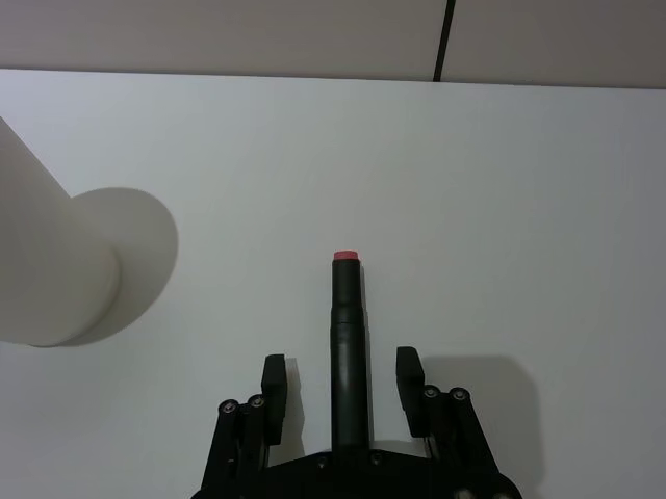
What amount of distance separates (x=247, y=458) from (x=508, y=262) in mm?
146

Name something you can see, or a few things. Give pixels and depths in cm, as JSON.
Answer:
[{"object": "pen holder", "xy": [47, 270], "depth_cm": 15.4}]

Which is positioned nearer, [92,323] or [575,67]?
[92,323]

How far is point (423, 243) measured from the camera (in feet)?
0.672

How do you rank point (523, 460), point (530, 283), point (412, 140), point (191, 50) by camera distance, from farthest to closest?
point (191, 50) → point (412, 140) → point (530, 283) → point (523, 460)

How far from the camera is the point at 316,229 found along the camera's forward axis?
0.698 feet

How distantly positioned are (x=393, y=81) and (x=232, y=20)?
104 millimetres

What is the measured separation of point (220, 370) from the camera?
18.5 cm

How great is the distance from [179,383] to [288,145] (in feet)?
0.462

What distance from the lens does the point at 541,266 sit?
0.642ft

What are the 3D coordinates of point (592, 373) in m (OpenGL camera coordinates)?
(0.113, -0.053, -0.175)

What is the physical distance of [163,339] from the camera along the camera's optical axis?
19.3 cm

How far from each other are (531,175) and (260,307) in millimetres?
157

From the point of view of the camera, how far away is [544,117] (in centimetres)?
23.3

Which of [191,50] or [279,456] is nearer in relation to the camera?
[279,456]

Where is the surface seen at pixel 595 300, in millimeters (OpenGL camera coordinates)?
(122, -24, -187)

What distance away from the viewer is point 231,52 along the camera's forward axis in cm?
26.1

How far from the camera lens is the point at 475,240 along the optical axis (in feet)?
0.667
